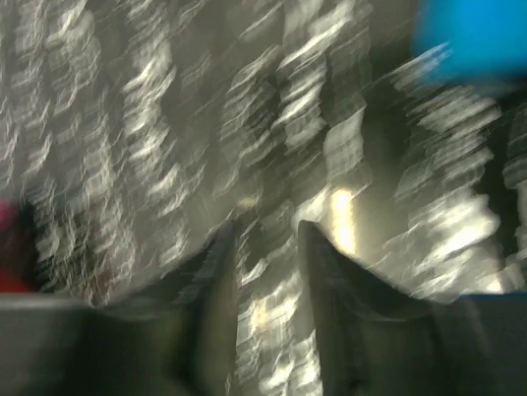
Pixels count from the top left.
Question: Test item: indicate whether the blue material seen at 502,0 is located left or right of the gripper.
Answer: It's right for the blue material seen at 502,0.

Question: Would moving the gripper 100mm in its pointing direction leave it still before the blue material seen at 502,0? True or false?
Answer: true

